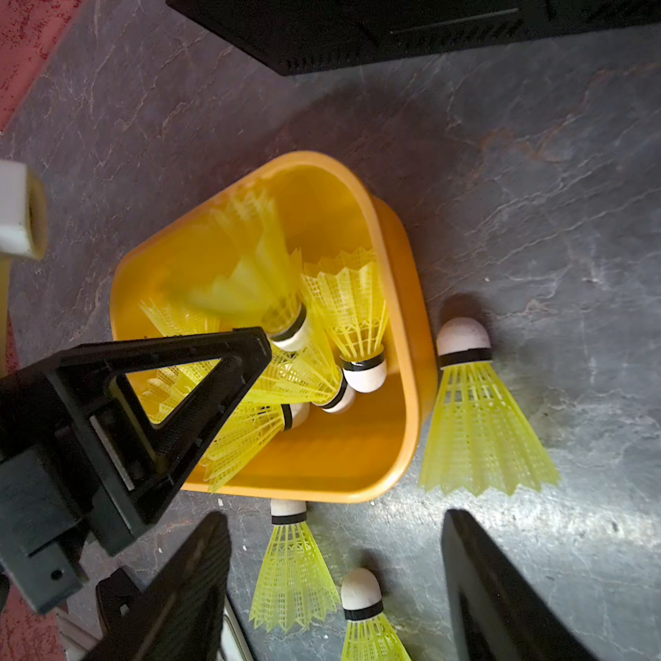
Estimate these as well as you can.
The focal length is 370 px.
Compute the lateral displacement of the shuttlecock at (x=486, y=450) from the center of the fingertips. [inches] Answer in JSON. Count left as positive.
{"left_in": -2.6}
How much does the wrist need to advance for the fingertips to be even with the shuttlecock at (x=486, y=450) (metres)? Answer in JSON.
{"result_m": 0.060}
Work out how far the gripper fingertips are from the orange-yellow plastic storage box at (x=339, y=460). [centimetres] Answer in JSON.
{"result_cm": 12.2}
